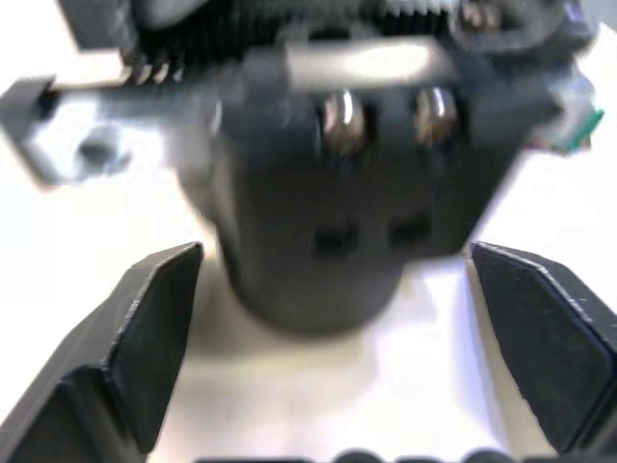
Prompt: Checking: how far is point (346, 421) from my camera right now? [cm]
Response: It's 8 cm away.

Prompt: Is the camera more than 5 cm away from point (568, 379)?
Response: Yes.

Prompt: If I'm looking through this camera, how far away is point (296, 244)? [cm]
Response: Estimated at 6 cm.

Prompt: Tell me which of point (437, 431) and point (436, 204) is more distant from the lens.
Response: Point (437, 431) is farther.

